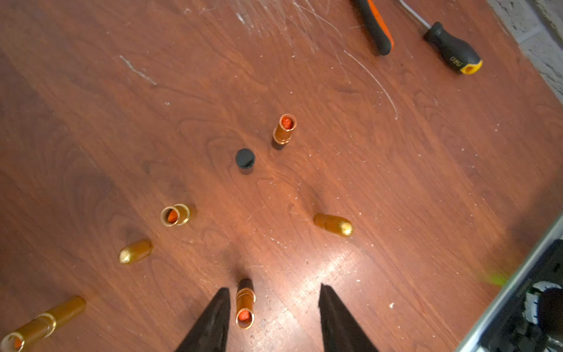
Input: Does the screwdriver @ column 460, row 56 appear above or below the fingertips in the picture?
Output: above
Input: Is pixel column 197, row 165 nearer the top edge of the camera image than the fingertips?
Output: yes
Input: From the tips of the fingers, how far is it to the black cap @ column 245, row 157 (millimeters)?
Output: 134 mm
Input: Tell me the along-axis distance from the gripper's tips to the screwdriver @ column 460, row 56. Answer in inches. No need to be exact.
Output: 11 in
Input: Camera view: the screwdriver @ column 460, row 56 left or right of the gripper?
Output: right
